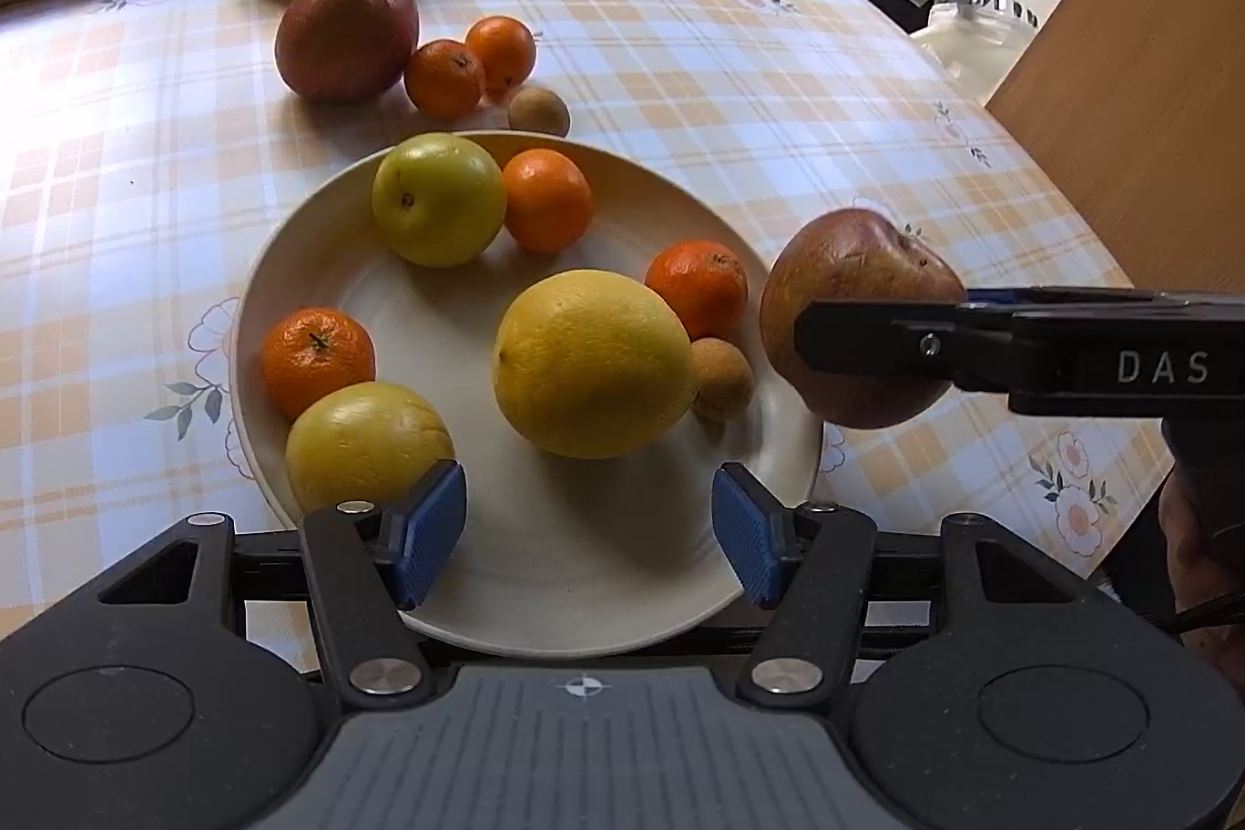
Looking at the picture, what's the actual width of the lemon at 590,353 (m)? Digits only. 0.055
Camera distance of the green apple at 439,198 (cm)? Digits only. 22.2
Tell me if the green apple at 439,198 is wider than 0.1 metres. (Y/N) N
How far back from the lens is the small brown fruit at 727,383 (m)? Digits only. 0.230
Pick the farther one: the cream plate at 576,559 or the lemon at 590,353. cream plate
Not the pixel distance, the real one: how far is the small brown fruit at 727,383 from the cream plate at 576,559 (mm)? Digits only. 79
